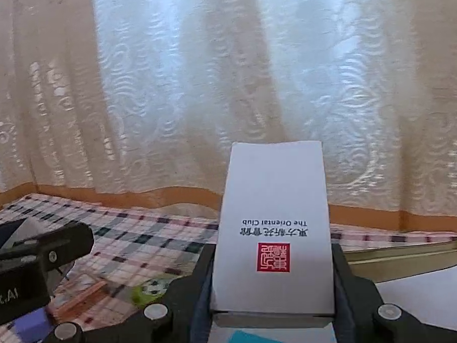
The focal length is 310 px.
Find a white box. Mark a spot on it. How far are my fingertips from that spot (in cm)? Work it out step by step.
Where the fingertips would meet: pixel (271, 257), depth: about 12.9 cm
White box: pixel (274, 228), depth: about 10.9 cm
Ahead = object depth - fingertip depth = 10.9 - 12.9 = -2.0 cm
Right of the fingertips: about 0.1 cm
Down from the fingertips: about -1.7 cm
Straight-line distance = sqrt(ahead^2 + right^2 + down^2) = sqrt((-2.0)^2 + 0.1^2 + (-1.7)^2) = 2.6 cm
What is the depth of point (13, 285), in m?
0.075
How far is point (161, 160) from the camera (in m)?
0.478
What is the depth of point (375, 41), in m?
0.307
